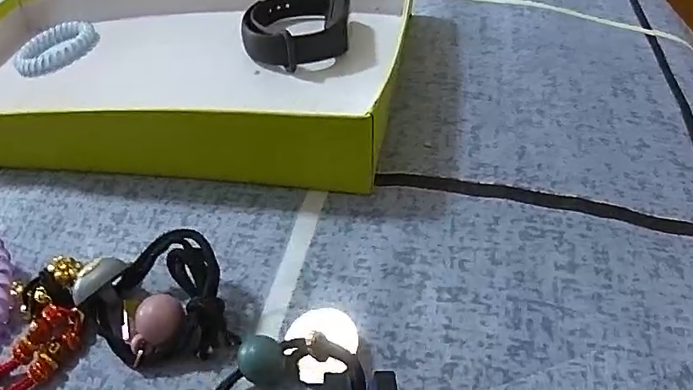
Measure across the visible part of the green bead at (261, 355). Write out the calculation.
Real span ≈ 1.4 cm
Edges: (261, 334), (261, 386)
Span in pixels = 386 - 334 = 52 px
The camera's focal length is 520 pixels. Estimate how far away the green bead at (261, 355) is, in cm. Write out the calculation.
Distance from the camera = focal length · real span / span in pixels = 520 · 1.4 / 52 = 14.0 cm
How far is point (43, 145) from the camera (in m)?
0.180
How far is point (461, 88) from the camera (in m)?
0.217
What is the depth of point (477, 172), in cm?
18.2
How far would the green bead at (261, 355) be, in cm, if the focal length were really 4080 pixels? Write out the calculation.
Distance from the camera = focal length · real span / span in pixels = 4080 · 1.4 / 52 = 109.8 cm
